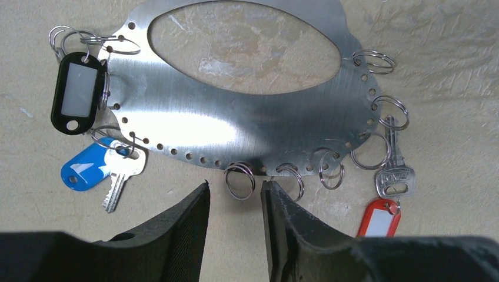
Operator: What is the true 3D distance from the blue-tagged key at [85, 170] to the black tag at [80, 79], in inches?
Robot: 2.4 inches.
Operator: To pick up the blue-tagged key at [85, 170], how wide is it across, in inches?
Robot: 0.9 inches.
Operator: how far is it the metal plate at [213, 126] to the bare key at [397, 173]
(in inches)
Robot: 4.7 inches.
